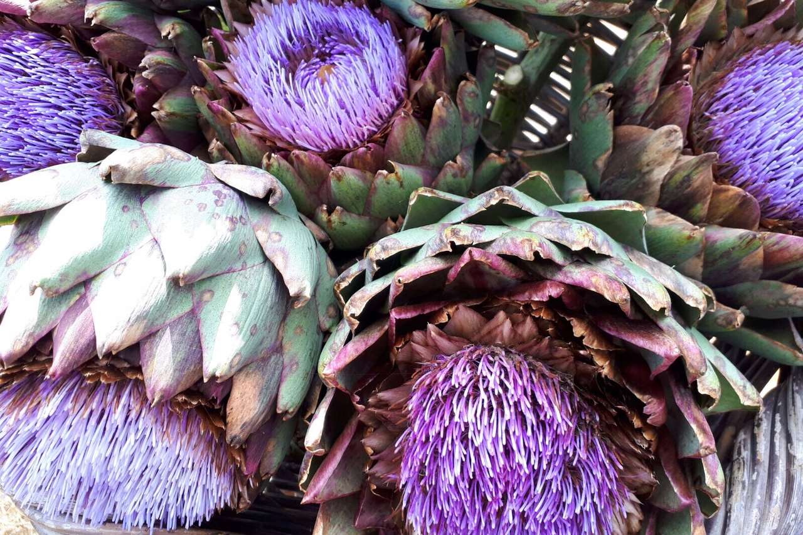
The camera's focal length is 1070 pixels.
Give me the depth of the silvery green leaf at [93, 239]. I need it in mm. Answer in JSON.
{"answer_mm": 338}

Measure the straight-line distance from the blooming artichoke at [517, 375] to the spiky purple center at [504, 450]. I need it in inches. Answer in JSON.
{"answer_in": 1.0}

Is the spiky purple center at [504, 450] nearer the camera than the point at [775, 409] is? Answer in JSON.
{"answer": true}

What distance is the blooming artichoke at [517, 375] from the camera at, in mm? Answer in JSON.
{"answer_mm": 348}

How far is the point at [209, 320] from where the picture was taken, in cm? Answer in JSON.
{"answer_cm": 34.5}

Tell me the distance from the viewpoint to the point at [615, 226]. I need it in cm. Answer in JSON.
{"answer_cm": 35.9}

